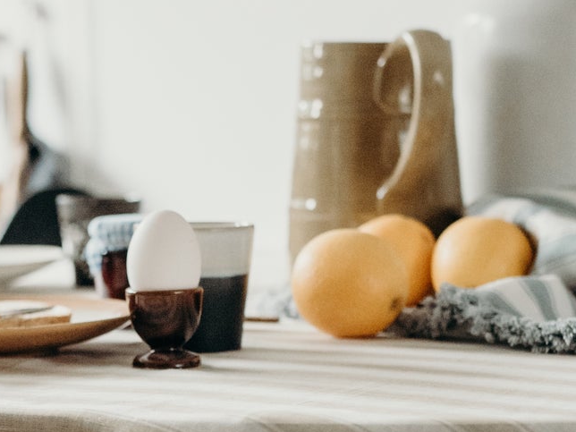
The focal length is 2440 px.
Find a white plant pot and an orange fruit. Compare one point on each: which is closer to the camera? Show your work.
White plant pot: at (560, 70), depth: about 201.7 cm
Orange fruit: at (349, 283), depth: about 181.5 cm
Compare the depths: 181.5 < 201.7
Closer to the camera: orange fruit
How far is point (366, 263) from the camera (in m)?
1.81
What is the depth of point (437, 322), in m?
1.84
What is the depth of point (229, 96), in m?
2.88
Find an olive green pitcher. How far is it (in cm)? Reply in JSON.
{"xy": [374, 136], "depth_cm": 200.6}
